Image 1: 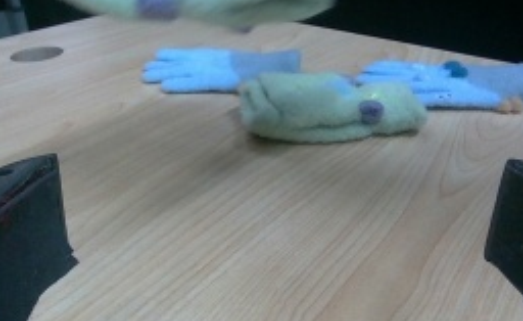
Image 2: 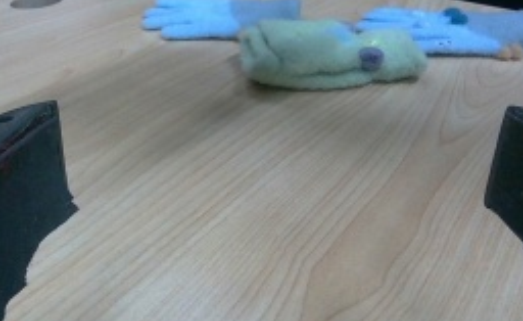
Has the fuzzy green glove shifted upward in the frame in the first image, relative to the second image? No
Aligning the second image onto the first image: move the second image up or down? Down
